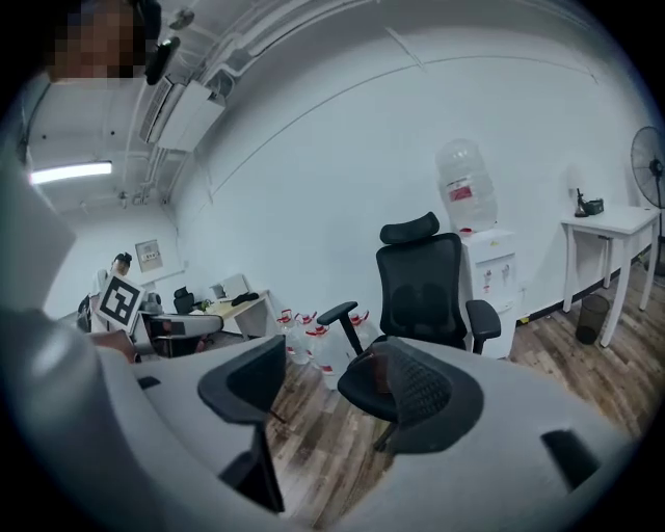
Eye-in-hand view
farther one between the surface at <364, 218> and the surface at <302, 275> = surface at <302, 275>
farther one between the surface at <228, 341> and the surface at <271, 133> = surface at <228, 341>
farther one between the surface at <326, 340> and the surface at <234, 338> = surface at <234, 338>
depth of the surface at <330, 231> (metres) = 1.21
the surface at <271, 133> distance from the surface at <330, 231> (metres) = 1.15
3D distance between the surface at <364, 218> and the surface at <228, 341> (metres) = 3.00
